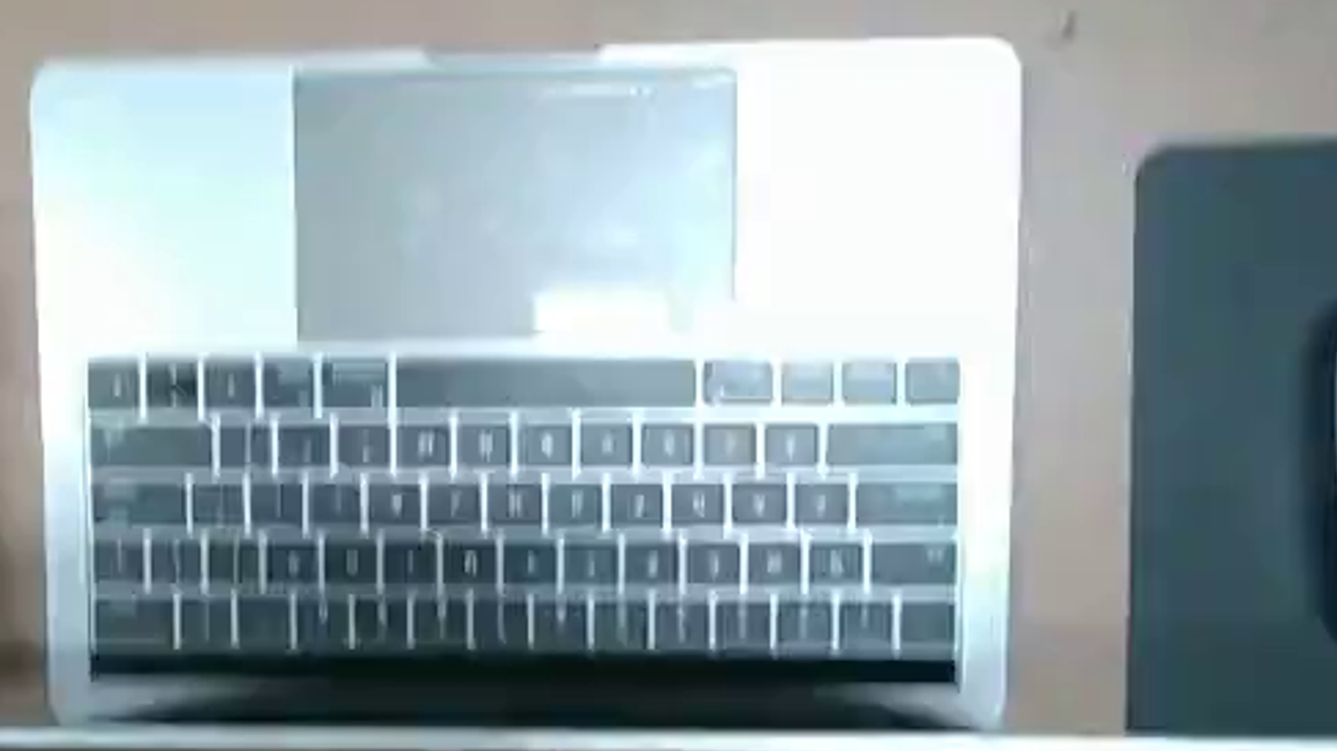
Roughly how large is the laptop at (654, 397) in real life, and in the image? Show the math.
Physical size ≈ 30.5 cm
Edges: (43, 408), (1011, 391)
Size in pixels = √((1011 − 43)² + (408 − 391)²) = 968 px
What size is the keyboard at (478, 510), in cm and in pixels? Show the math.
Physical size ≈ 27.5 cm
Edges: (90, 513), (959, 507)
Size in pixels = √((959 − 90)² + (513 − 507)²) = 869 px
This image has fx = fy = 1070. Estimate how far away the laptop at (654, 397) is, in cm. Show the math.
Distance = focal length × physical size / size in pixels = 1070 × 30.5 / 968 = 33.7 cm
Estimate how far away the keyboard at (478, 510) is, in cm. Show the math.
Distance = focal length × physical size / size in pixels = 1070 × 27.5 / 869 = 33.9 cm
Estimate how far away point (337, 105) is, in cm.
33.0
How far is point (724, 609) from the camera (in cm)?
33.3
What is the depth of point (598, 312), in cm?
32.9
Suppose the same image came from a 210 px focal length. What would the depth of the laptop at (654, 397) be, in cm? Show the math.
Distance = focal length × physical size / size in pixels = 210 × 30.5 / 968 = 6.6 cm
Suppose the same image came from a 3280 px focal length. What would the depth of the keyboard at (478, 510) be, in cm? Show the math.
Distance = focal length × physical size / size in pixels = 3280 × 27.5 / 869 = 103.8 cm
